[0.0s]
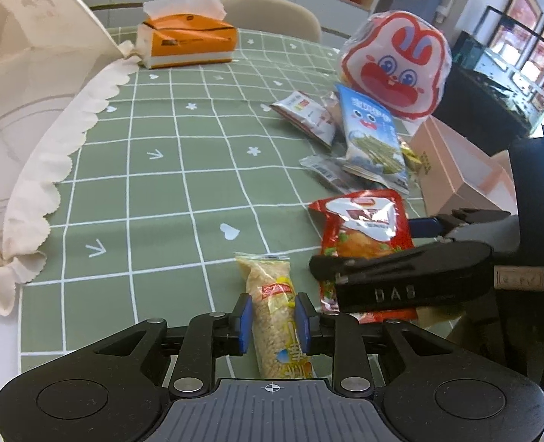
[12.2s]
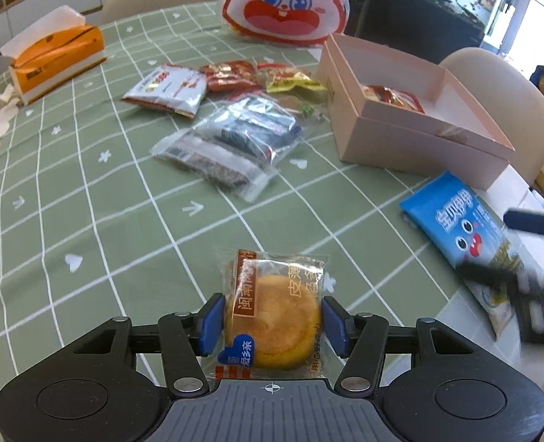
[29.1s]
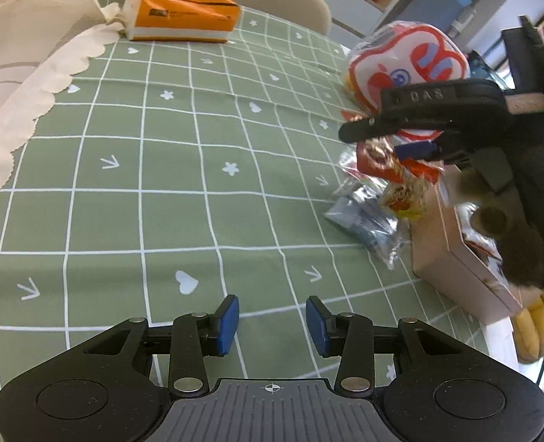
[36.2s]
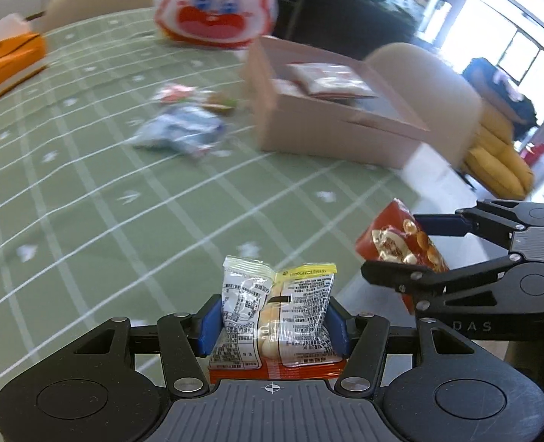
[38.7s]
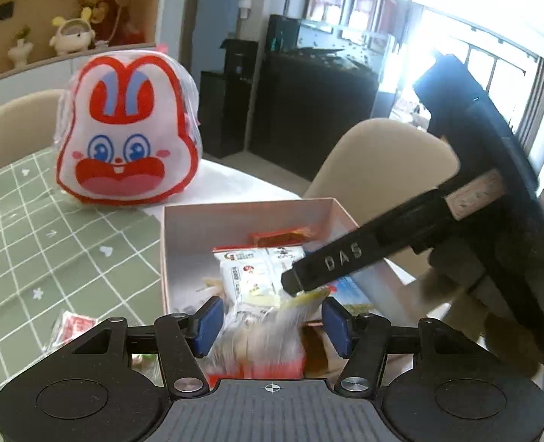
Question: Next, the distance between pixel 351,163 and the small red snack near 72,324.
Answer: 64.8 cm

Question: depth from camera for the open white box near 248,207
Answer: 29.7 cm

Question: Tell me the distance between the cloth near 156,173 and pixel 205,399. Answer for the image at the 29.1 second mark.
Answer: 18.1 cm

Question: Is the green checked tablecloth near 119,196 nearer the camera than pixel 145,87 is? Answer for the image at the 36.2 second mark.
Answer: yes

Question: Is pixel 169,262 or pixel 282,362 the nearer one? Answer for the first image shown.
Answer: pixel 282,362

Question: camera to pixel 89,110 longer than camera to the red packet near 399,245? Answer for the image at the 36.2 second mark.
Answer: yes

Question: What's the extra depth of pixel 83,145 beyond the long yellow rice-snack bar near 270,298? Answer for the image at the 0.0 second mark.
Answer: 8.5 cm

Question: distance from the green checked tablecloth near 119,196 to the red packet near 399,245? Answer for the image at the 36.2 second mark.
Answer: 22.0 cm

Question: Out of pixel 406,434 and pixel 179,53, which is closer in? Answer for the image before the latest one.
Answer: pixel 406,434

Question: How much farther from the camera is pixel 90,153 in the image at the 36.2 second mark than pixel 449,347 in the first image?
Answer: 16.0 cm

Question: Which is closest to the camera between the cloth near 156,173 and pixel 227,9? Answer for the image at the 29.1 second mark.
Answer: the cloth near 156,173

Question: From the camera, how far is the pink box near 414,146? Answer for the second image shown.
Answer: 23.1 cm

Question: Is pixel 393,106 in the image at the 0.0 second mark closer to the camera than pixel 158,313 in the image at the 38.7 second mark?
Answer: no

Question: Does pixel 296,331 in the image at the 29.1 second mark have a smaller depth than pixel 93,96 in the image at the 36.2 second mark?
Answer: yes

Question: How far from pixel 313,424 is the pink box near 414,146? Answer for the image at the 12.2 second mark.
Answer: 24.8 cm

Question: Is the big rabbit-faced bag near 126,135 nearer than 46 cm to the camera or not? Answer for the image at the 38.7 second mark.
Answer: yes

